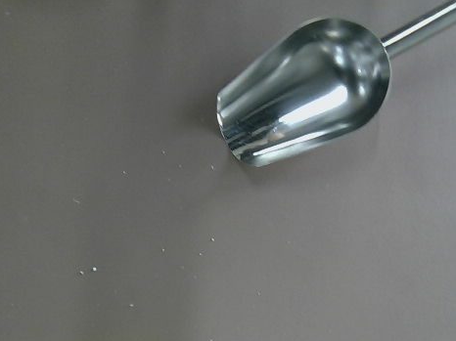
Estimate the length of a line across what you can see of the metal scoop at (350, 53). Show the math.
Actual span ~ 7.9 cm
Opposite edges: (327, 18), (382, 101)
Span in pixels = sqrt((382 - 327)**2 + (101 - 18)**2) = 100 px
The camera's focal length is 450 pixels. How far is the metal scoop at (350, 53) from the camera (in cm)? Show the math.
Depth = focal length * actual span / span in pixels = 450 * 7.9 / 100 = 35.5 cm
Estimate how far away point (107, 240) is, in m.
0.386
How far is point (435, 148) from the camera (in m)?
0.400
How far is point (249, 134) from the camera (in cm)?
37.8
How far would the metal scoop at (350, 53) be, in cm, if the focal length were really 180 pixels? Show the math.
Depth = focal length * actual span / span in pixels = 180 * 7.9 / 100 = 14.2 cm
